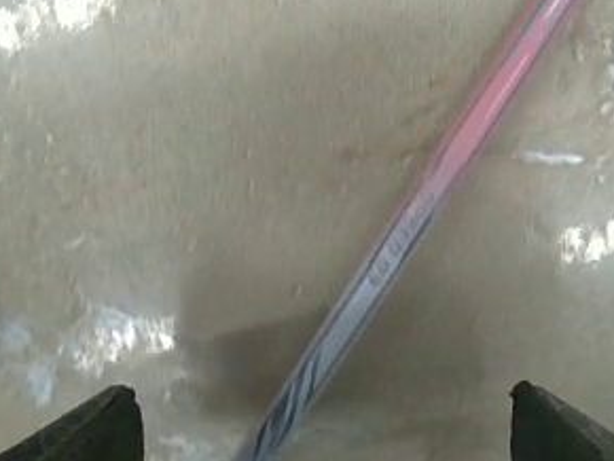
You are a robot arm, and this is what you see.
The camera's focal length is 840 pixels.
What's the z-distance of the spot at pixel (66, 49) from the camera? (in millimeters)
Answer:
Around 158 millimeters.
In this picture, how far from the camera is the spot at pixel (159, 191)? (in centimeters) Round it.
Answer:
Estimated at 16 centimeters.
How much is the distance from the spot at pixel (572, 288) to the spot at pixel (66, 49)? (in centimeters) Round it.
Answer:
I'd say 11 centimeters.
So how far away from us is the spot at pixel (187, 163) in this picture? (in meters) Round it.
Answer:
Approximately 0.16 meters.
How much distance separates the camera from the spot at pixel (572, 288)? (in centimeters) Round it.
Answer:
16 centimeters or so.
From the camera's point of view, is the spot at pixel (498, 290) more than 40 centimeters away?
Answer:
Nope.
